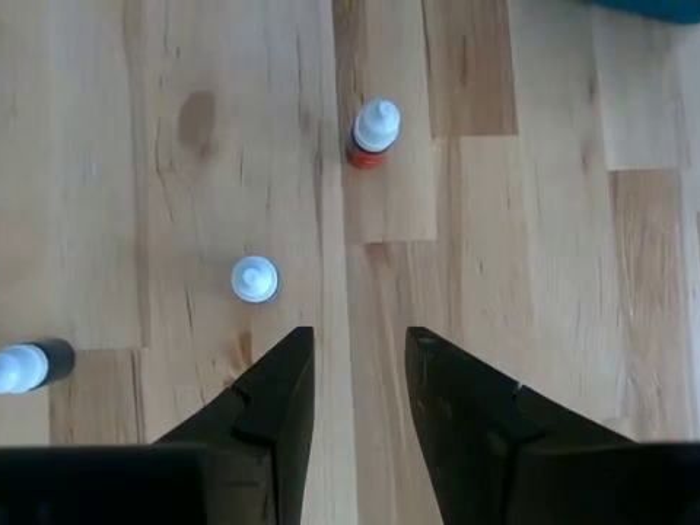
**Question:** Does a tool sliding straight from the upright bottle at pixel (257,277) to the red-bodied bottle at pixel (374,134) move toward the image's left edge?
**Answer:** no

**Question:** If you spun the picture half a turn, which of the upright bottle at pixel (257,277) or the red-bodied bottle at pixel (374,134) would sit lower in the frame?
**Answer:** the red-bodied bottle

